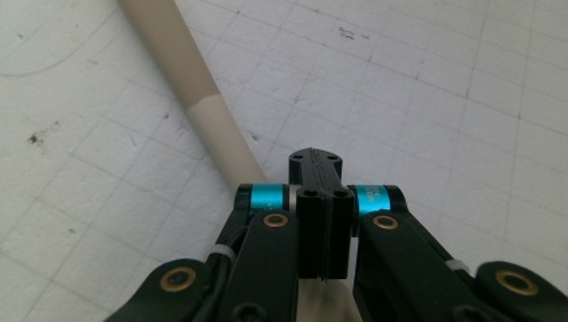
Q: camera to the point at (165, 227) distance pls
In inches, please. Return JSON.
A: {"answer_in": 4.2}
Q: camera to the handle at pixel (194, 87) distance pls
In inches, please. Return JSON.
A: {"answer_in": 5.0}
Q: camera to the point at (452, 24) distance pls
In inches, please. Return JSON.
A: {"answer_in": 6.0}
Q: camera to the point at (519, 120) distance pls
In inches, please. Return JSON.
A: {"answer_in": 5.2}
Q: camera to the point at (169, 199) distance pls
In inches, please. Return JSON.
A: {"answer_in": 4.3}
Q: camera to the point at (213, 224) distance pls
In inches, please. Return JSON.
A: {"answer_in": 4.2}
